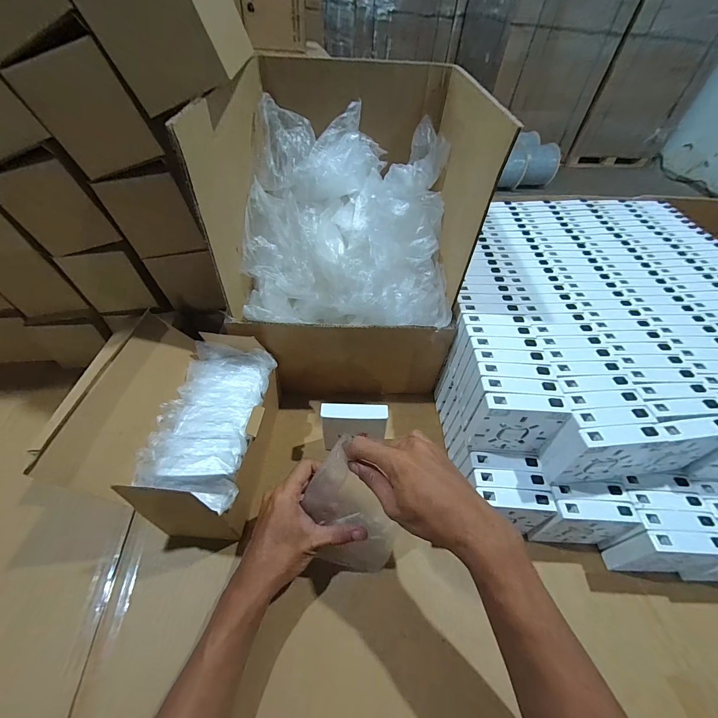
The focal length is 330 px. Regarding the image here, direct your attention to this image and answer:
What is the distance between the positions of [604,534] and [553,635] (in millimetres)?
208

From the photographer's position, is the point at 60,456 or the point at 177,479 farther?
the point at 177,479

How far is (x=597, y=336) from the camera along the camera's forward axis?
419 millimetres

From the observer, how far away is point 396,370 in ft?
1.67

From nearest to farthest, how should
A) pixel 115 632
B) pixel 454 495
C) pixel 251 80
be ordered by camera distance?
1. pixel 454 495
2. pixel 115 632
3. pixel 251 80

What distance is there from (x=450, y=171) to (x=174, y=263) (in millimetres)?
434

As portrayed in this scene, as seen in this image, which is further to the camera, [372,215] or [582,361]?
[372,215]

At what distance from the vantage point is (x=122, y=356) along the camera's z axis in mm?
374

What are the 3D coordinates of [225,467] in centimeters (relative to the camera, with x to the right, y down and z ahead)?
(-14.4, 11.8, 35.9)

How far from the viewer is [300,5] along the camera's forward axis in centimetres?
192.4

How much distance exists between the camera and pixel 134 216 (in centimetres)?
42.1

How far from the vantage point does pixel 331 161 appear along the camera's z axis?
463 millimetres

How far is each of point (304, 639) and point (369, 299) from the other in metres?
0.40

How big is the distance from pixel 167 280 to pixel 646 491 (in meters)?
0.66

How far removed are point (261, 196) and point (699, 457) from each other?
616 mm

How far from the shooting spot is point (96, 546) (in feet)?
1.39

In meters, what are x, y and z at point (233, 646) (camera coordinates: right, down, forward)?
(-0.108, 0.248, 0.287)

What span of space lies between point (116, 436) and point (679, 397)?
60.1 centimetres

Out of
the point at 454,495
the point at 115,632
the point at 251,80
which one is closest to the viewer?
the point at 454,495

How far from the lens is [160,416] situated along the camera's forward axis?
37.5 centimetres

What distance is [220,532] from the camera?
38.2 centimetres

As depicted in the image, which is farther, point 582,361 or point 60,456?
point 582,361

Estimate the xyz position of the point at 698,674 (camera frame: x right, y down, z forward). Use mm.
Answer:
(347, 323, 340)
